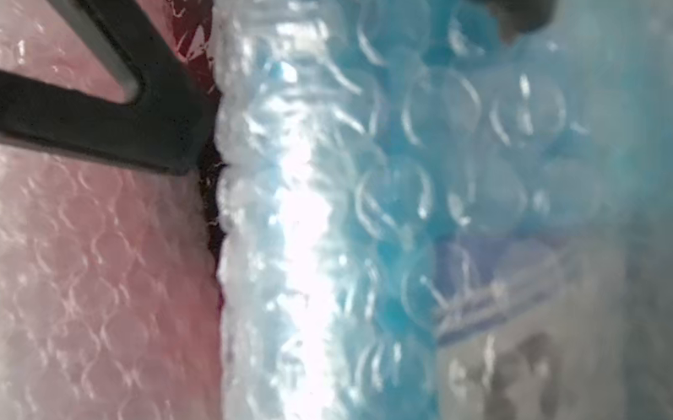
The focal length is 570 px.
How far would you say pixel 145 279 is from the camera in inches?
5.95

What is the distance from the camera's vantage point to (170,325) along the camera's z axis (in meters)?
0.151

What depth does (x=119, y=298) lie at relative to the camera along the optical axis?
147 mm

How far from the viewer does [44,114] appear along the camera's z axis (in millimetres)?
99

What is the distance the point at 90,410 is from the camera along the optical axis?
5.40 inches

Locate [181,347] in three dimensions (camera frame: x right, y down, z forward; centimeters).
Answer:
(-3.6, 3.1, 15.1)

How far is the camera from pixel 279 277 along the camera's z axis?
0.073 meters

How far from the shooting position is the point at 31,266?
14.4 centimetres

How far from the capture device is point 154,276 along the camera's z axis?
0.503 ft

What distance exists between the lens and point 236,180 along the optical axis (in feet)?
0.252
